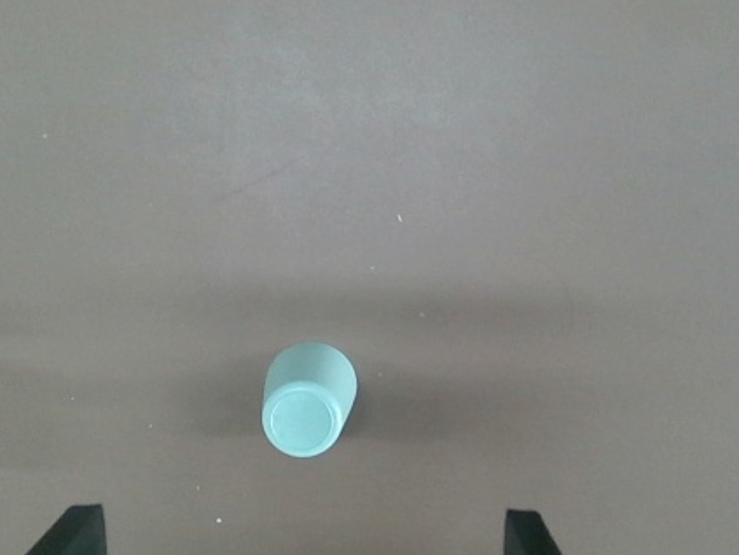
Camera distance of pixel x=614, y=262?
54.5 cm.
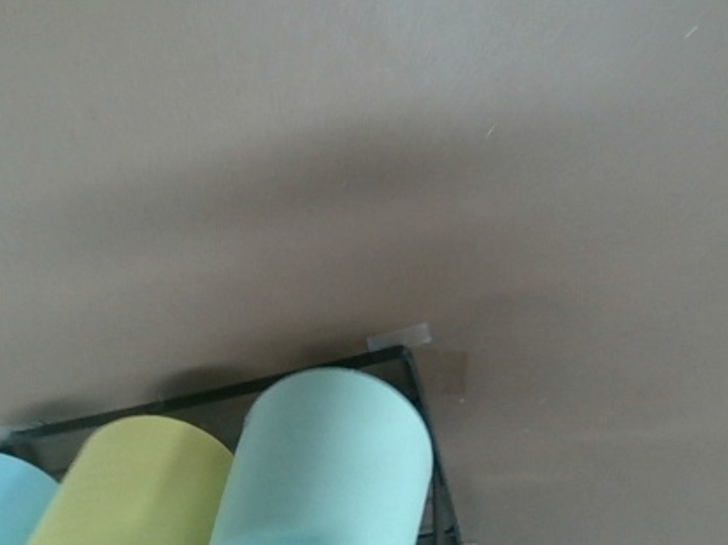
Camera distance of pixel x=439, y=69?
29.6 cm.
